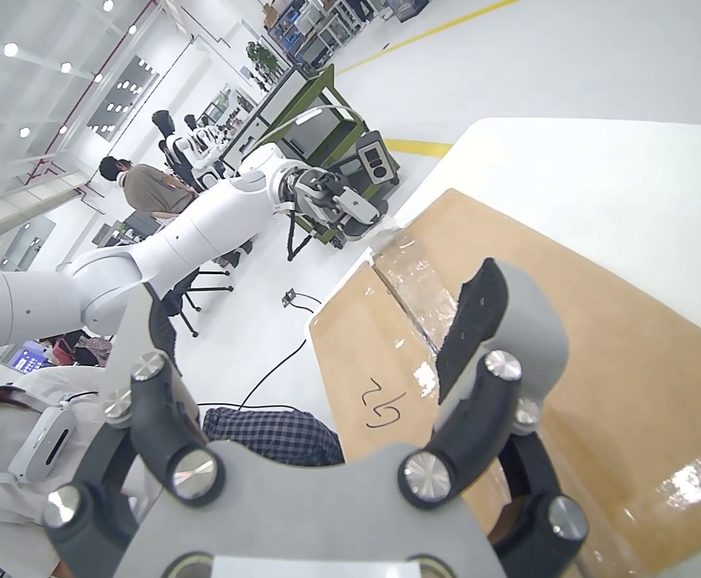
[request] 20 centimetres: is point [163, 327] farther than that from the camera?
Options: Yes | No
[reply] No
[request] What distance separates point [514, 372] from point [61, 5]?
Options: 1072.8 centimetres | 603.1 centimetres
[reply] 603.1 centimetres
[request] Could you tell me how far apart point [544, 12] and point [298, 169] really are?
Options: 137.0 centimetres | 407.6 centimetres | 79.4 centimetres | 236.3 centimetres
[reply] 236.3 centimetres
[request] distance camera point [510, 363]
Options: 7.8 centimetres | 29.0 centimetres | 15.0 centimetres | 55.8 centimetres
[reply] 7.8 centimetres
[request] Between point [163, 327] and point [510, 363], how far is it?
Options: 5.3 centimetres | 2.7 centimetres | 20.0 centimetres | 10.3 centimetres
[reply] 10.3 centimetres
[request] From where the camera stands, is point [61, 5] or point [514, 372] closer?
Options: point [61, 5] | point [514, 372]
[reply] point [514, 372]
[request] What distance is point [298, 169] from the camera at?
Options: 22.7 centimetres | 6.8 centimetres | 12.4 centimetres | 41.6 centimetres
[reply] 41.6 centimetres
